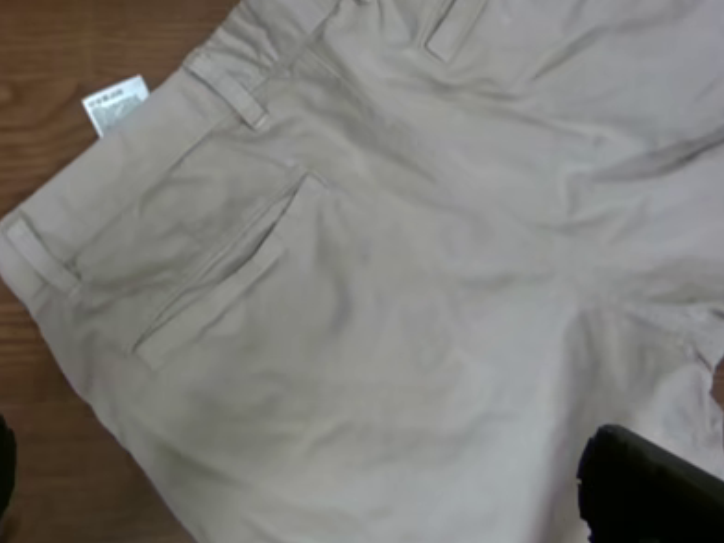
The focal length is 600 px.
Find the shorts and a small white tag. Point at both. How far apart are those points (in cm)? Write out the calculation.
Shorts: pixel (503, 167), depth ≈ 37.9 cm
Small white tag: pixel (108, 104), depth ≈ 34.8 cm
Difference across the image ≈ 24.2 cm
Depth difference = 37.9 − 34.8 = 3.1 cm
Total distance = √(difference across the image² + depth difference²) = √(24.2² + 3.1²) = 24.4 cm
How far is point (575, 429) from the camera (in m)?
0.374
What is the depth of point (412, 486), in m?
0.358
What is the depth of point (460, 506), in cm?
36.2
